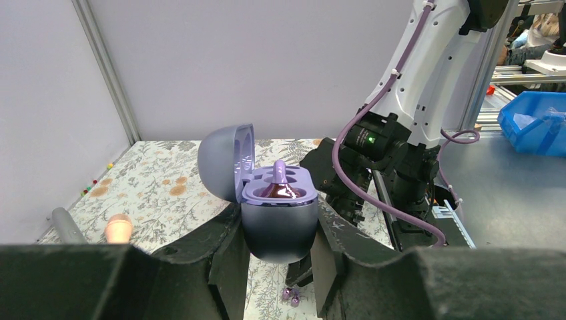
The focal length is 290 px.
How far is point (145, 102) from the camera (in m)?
0.870
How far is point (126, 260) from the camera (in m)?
0.036
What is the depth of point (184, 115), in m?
0.887
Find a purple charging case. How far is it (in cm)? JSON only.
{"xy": [279, 220], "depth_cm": 10.6}
